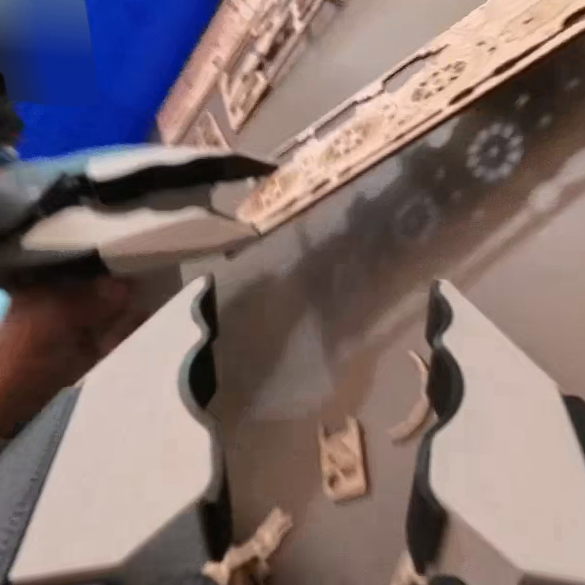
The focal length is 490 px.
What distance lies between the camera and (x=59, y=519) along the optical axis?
0.223 ft

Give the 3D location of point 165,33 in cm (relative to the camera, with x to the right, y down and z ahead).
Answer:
(-12.8, -26.3, 53.6)

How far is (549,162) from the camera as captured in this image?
18.1 centimetres

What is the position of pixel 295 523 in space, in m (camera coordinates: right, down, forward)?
(0.002, 0.103, 0.211)

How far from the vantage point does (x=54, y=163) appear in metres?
0.274

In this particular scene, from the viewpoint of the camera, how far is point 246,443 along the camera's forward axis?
25.7cm

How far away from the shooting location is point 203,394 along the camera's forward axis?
106mm

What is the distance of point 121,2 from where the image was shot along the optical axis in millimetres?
503

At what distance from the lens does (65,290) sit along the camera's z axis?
9.99 inches

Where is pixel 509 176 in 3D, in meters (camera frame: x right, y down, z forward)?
(0.087, -0.045, 0.192)

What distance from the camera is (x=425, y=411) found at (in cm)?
18.1

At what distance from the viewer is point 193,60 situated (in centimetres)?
53.2
